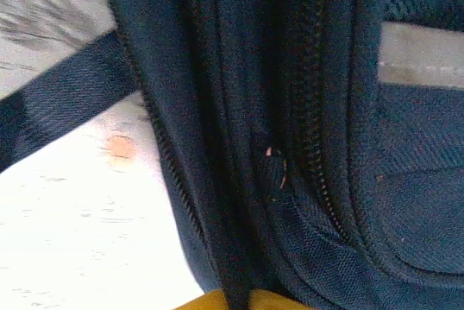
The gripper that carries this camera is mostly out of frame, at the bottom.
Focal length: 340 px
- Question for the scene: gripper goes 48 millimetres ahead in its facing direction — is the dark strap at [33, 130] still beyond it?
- yes
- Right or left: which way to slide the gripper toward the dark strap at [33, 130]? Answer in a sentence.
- To center on the dark strap at [33, 130], the arm must translate left.
